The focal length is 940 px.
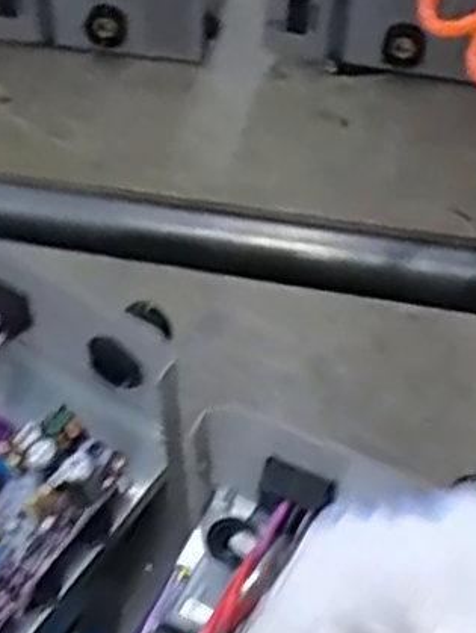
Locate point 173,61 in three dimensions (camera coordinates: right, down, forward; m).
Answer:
(-0.061, -0.240, 0.887)

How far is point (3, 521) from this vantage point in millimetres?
419

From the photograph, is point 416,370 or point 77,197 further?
point 77,197

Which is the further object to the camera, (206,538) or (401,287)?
(401,287)

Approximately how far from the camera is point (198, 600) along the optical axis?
1.269 ft

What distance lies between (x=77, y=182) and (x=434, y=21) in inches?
14.98

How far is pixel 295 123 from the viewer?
0.850 m

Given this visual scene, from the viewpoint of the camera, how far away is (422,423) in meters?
0.644

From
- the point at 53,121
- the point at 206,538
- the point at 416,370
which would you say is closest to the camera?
the point at 206,538

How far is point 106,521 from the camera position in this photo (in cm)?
44.9

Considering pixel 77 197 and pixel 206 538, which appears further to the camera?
pixel 77 197

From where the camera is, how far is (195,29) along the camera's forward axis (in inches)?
34.28

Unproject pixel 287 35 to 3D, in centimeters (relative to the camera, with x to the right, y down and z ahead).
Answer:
(4.5, -25.8, 87.0)

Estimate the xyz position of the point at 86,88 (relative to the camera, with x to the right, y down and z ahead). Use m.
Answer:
(-0.139, -0.210, 0.865)

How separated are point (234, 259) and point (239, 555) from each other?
1.299ft

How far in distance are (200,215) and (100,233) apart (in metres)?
0.088

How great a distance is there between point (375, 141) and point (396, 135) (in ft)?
0.067

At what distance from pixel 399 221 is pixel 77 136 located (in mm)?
288

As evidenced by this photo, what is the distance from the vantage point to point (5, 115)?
0.859 meters

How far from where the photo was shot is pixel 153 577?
0.563 m

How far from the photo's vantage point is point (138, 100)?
0.843m

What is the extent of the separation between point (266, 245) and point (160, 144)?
0.125 meters

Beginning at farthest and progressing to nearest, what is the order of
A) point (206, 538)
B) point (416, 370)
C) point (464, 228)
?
point (464, 228)
point (416, 370)
point (206, 538)
